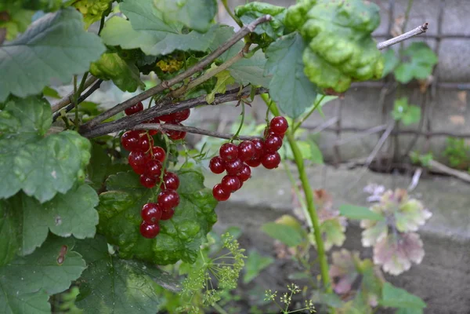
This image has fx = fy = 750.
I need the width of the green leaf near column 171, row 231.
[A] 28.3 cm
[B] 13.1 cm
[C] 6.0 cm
C
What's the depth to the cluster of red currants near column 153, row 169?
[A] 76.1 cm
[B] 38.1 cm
B
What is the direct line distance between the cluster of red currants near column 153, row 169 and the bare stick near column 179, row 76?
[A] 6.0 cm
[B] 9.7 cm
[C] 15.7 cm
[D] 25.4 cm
A
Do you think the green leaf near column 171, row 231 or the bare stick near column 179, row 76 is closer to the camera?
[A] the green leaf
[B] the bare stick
B
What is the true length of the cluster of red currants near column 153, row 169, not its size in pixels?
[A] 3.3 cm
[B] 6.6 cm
B
